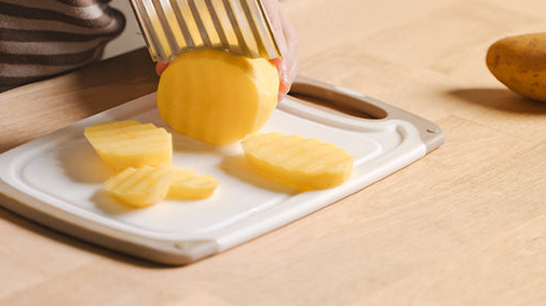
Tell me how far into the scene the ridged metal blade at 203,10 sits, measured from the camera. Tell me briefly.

Around 74.3 cm.

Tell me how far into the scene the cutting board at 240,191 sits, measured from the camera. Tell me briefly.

Around 70.5 cm.

